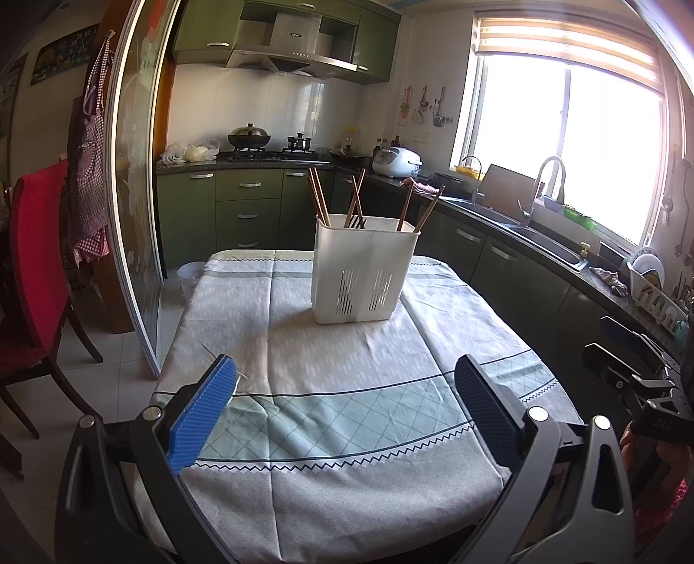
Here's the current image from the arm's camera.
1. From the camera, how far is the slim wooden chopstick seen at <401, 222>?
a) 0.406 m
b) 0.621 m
a
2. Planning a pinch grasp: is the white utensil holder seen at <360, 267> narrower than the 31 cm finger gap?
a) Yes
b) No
a
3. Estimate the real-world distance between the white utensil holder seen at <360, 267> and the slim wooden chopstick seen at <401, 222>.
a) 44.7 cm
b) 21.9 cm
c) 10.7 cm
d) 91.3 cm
c
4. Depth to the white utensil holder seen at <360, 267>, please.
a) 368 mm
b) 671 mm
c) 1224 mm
a
